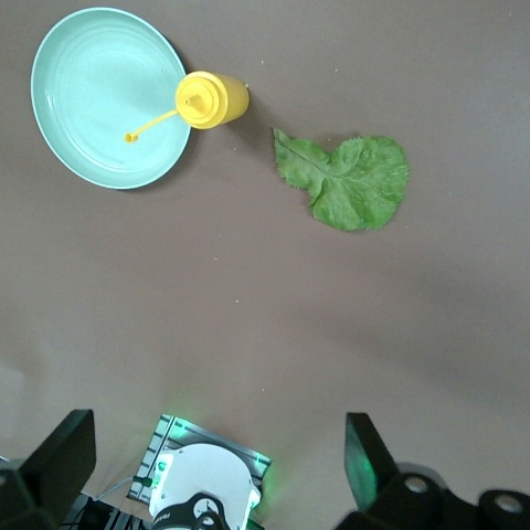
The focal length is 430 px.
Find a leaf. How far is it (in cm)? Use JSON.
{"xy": [356, 182], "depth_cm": 50.3}
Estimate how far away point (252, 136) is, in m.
0.509
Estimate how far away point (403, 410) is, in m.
0.620
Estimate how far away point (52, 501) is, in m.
0.117
